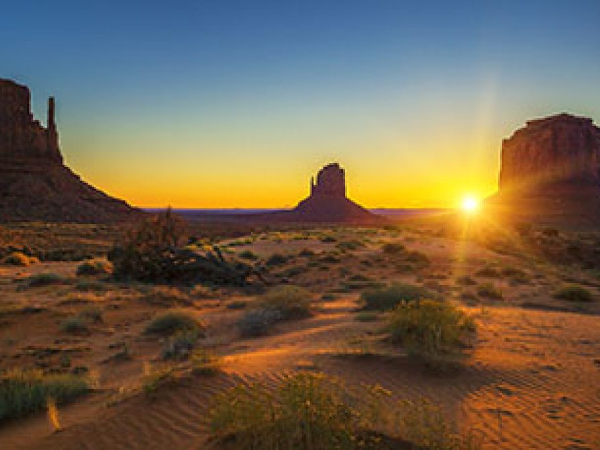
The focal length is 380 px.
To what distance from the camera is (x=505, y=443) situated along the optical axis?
3.85m

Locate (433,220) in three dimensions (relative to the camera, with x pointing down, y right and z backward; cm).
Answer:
(-72, 2104, -6350)

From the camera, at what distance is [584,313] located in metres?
11.5

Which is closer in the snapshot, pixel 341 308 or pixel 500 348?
pixel 500 348

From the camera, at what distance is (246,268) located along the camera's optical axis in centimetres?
1642

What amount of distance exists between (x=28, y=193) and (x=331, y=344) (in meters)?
66.3

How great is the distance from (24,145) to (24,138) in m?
1.42

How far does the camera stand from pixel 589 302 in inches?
536

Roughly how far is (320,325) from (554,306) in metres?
8.01

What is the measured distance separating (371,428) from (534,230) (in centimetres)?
3940

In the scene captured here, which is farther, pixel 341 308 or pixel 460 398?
pixel 341 308

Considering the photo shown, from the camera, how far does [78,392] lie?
4917 millimetres

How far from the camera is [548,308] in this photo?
40.2 ft

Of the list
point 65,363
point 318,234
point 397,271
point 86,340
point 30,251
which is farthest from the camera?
point 318,234

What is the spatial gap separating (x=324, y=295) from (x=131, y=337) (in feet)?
23.6

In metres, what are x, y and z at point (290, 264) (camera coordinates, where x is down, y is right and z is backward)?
(2.19, -0.56, -20.97)

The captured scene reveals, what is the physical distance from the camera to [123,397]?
4429 mm

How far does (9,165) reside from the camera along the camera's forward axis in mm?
62636

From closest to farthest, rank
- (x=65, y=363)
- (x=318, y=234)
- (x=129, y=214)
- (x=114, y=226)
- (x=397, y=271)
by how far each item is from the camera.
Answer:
1. (x=65, y=363)
2. (x=397, y=271)
3. (x=318, y=234)
4. (x=114, y=226)
5. (x=129, y=214)

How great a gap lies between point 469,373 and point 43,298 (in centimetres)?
1206

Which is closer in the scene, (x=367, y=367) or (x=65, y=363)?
(x=367, y=367)

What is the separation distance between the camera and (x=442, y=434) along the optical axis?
3.47 m

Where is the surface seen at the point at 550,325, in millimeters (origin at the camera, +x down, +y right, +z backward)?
(2163, 5355, -8800)
